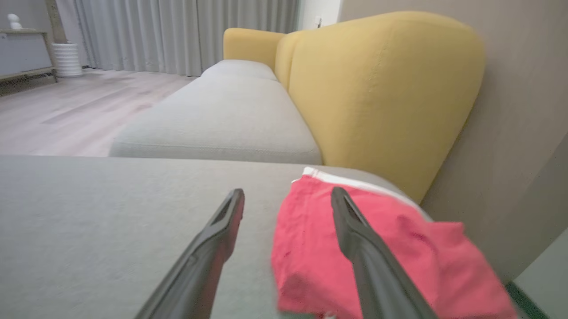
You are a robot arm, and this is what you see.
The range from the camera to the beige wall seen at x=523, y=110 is 42.1 centimetres.
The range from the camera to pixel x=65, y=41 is 245.8 centimetres.
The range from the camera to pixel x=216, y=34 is 308.2 centimetres.
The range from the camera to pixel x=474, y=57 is 45.4 centimetres.
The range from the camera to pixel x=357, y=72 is 51.2 centimetres.
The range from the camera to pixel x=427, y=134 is 53.8 centimetres.
